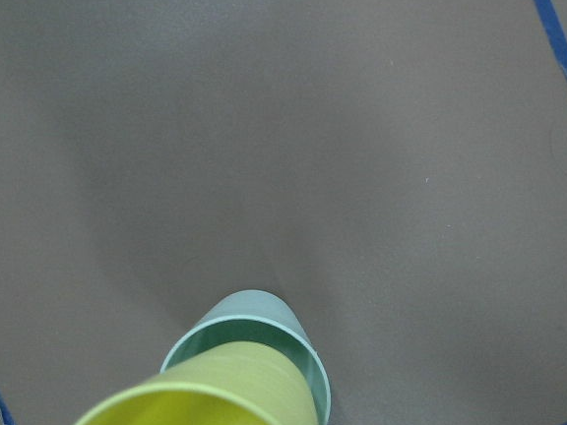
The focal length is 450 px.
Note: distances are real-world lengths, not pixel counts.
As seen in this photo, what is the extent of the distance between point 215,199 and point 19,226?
0.395 feet

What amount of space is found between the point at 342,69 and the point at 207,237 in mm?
130

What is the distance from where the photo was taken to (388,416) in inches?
11.45

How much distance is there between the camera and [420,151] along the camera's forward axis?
276 mm

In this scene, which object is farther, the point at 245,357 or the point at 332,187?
the point at 332,187

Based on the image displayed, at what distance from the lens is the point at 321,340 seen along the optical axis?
28.5 cm

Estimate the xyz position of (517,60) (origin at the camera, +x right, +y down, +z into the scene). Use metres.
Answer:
(0.140, -0.091, 0.272)

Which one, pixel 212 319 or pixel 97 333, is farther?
pixel 97 333

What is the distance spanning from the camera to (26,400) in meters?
0.284

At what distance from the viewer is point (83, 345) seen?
28.2 cm

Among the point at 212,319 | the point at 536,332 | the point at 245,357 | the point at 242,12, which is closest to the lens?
the point at 245,357

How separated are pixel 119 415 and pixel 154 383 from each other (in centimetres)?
2.4

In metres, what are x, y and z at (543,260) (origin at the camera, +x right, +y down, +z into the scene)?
(0.162, 0.030, 0.284)

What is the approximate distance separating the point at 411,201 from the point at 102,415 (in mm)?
210

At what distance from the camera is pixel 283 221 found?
0.278m

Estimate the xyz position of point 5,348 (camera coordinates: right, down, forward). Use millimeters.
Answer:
(-173, 85, 281)

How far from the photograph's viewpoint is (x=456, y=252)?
0.282 meters

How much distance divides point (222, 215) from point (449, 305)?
0.497ft

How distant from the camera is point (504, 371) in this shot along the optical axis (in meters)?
0.290

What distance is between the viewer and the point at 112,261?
0.278 metres

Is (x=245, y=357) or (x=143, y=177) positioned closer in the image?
(x=245, y=357)

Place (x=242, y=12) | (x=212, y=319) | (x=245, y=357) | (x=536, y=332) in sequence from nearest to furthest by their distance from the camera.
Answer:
(x=245, y=357) → (x=212, y=319) → (x=242, y=12) → (x=536, y=332)

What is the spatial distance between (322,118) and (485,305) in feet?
0.508
